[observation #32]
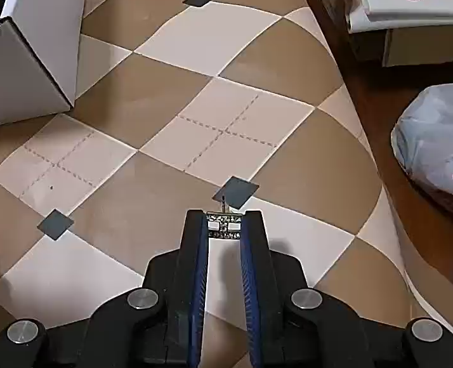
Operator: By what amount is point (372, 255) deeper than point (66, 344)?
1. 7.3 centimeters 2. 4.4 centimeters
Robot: 1
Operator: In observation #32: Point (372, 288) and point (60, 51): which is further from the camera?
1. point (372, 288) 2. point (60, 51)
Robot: 2
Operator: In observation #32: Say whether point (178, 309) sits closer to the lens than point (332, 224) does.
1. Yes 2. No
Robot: 1
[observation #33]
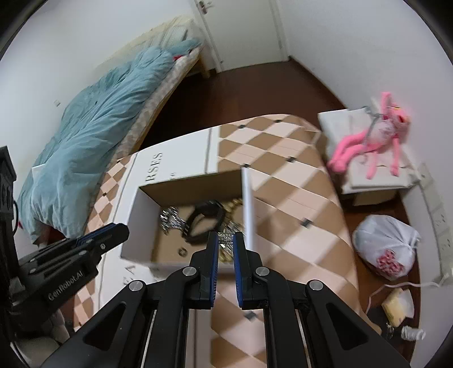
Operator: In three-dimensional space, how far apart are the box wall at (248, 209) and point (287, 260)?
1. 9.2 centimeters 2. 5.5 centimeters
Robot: 1
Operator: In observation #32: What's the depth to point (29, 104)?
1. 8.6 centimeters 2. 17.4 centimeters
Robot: 2
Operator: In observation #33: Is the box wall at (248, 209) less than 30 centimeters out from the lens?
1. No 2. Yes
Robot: 2
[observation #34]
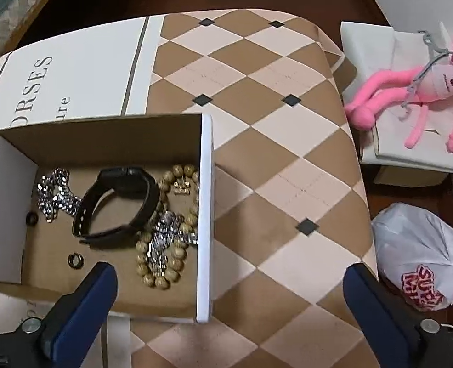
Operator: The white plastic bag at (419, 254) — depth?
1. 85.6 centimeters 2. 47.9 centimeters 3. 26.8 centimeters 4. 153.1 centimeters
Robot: 2
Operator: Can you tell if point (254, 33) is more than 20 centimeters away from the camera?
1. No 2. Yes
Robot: 2
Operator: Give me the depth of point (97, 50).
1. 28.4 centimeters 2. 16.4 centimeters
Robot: 1
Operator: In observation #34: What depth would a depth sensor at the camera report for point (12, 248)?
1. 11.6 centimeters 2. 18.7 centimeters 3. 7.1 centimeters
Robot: 2
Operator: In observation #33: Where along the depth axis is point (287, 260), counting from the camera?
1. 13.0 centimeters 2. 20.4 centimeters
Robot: 2
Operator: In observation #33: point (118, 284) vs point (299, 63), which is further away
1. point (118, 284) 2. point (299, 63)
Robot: 2
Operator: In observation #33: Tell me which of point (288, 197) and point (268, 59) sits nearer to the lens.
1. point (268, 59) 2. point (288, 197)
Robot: 2
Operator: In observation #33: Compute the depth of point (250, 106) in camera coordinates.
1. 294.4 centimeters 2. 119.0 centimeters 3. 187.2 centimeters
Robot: 2
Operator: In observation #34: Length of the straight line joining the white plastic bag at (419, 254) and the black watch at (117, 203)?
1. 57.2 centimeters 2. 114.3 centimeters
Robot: 1
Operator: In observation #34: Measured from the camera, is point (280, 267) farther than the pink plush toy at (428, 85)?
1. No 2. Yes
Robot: 1
